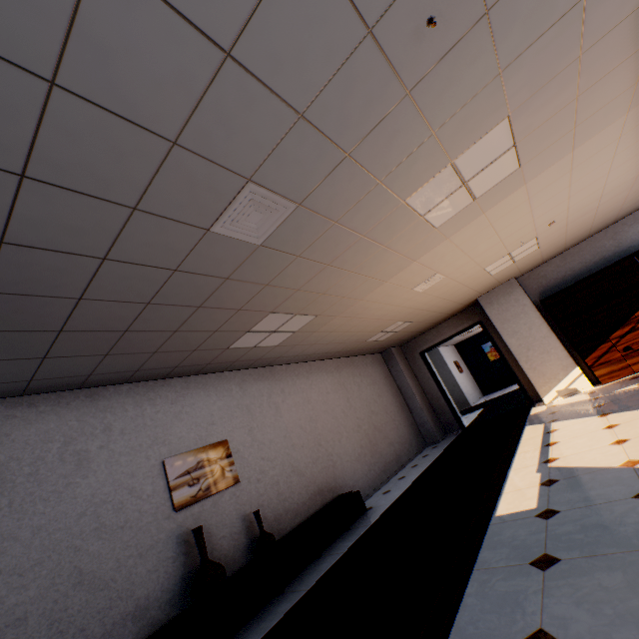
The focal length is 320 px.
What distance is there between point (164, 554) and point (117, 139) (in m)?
4.08

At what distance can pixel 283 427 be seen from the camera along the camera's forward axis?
571cm

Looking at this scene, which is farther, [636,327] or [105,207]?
[636,327]

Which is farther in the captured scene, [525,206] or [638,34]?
[525,206]

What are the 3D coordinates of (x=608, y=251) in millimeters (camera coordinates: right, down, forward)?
(6598, -1561, 7293)

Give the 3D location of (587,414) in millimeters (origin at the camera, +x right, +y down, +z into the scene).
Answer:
(4461, 1587, 5316)

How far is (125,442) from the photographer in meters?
3.83

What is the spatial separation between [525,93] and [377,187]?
123 cm

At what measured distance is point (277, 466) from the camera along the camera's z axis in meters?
5.19

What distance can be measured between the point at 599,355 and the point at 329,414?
605 centimetres

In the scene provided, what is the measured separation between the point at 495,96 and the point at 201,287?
108 inches

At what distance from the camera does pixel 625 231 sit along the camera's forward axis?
713cm

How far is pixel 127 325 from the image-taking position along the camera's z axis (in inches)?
118

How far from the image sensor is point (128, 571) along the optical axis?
128 inches

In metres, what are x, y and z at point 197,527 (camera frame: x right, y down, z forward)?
(-1.44, 2.46, 3.77)

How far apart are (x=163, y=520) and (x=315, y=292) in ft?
10.5

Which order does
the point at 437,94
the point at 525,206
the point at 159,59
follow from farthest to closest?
the point at 525,206 > the point at 437,94 > the point at 159,59

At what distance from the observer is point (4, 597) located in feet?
8.65

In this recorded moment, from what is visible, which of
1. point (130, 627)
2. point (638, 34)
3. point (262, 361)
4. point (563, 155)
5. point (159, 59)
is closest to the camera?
point (159, 59)

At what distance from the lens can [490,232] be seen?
462 centimetres

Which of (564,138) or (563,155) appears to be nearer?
(564,138)

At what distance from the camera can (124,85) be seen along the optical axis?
1359 millimetres

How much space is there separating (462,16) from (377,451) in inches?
290
